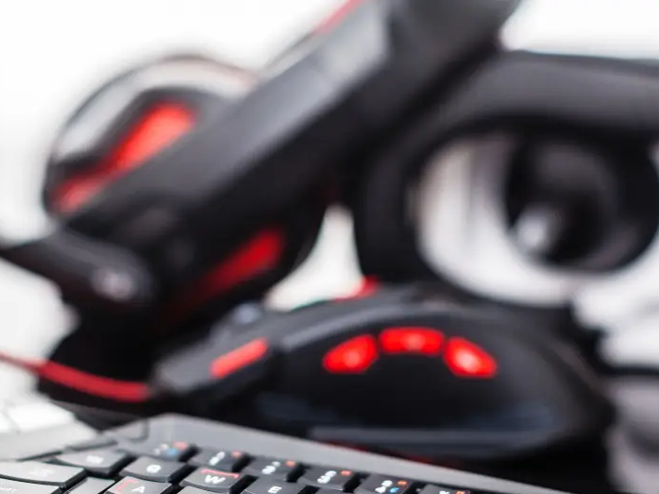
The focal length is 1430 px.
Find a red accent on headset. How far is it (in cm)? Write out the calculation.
Location: (128, 152)
Endpoints: (56, 207), (186, 108)
Apparent size = √((186 - 56)² + (207 - 108)²) = 163 px
Actual size ≈ 5.2 cm
Distance from the camera = focal length × actual size / apparent size = 1430 × 5.2 / 163 = 45.6 cm
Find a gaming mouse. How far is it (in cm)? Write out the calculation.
Location: (396, 377)
Endpoints: (158, 363), (610, 404)
Apparent size = √((610 - 158)² + (404 - 363)²) = 454 px
Actual size ≈ 12.4 cm
Distance from the camera = focal length × actual size / apparent size = 1430 × 12.4 / 454 = 39.1 cm
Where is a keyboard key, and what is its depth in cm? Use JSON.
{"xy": [37, 473], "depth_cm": 31.0}
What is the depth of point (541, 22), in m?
0.555
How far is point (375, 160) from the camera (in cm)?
44.1
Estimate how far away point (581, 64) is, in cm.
41.0
